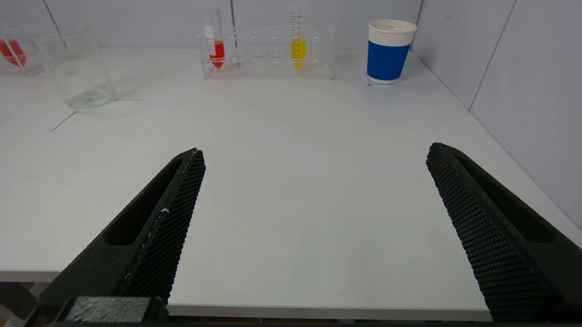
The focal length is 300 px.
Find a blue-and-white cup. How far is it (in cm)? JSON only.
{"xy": [391, 33], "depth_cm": 45.8}
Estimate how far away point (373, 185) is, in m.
0.32
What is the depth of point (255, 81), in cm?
53.1
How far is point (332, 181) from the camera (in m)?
0.32
